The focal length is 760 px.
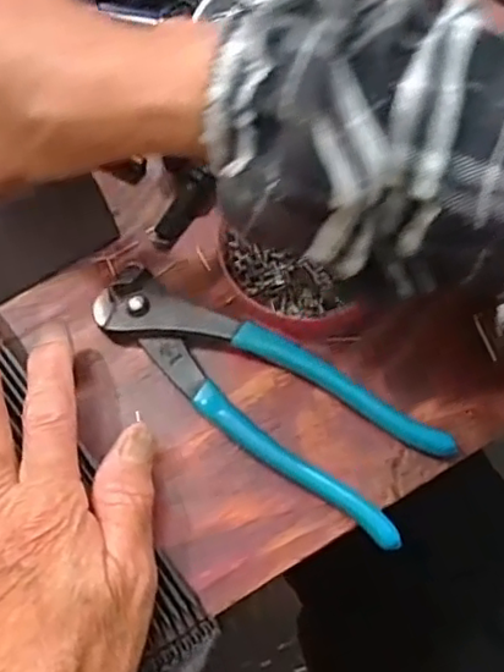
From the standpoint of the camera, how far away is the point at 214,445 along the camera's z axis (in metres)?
0.33

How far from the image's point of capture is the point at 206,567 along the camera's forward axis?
0.31 meters

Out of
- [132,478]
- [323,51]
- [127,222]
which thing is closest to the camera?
[323,51]

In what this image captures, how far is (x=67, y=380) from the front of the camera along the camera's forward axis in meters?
0.30

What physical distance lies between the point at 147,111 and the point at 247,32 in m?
0.04

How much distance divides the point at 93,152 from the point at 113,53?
1.33 inches

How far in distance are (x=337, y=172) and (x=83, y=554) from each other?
6.27 inches

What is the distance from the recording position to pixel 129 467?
299 millimetres

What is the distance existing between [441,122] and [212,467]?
6.66 inches

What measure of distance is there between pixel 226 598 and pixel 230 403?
79 millimetres

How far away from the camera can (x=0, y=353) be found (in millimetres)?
316

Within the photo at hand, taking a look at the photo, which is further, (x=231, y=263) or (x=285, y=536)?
(x=231, y=263)

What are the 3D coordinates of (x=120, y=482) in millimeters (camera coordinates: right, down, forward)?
(-51, 57, 295)

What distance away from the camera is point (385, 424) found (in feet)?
1.05

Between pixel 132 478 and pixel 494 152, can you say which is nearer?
pixel 494 152

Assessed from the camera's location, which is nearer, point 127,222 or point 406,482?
point 406,482

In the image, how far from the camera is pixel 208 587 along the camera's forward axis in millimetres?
309

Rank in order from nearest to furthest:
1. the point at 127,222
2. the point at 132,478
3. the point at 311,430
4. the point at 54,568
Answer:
the point at 54,568
the point at 132,478
the point at 311,430
the point at 127,222

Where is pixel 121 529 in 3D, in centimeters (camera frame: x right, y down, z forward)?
(-4.9, 7.2, 28.5)

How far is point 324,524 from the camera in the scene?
313mm

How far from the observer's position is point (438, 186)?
24.1 cm

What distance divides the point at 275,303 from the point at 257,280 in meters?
0.01

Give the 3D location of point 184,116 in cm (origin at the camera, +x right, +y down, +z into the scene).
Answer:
(-2.3, -7.3, 25.1)
